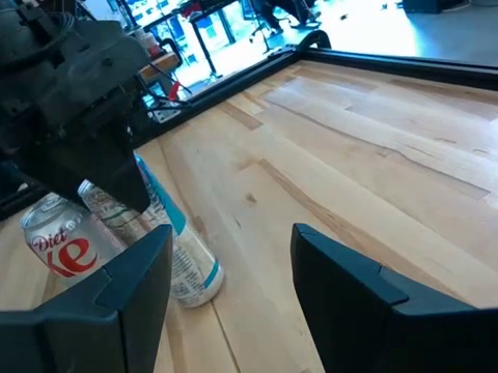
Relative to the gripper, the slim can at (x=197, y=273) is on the left.
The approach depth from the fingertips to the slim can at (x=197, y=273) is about 0.14 m.
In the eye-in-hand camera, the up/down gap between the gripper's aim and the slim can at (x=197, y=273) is 0.11 m down.
